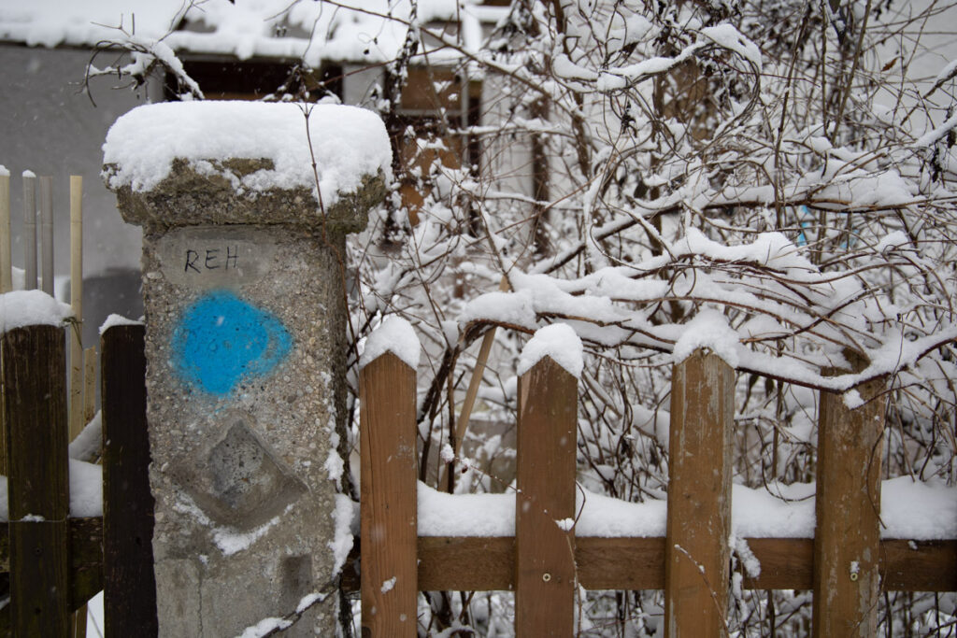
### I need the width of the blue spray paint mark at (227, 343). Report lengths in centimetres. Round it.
18 cm

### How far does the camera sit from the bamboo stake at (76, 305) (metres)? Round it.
1.46 m

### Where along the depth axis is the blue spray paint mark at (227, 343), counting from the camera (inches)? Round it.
48 in

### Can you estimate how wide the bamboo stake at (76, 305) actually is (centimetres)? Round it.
2 cm

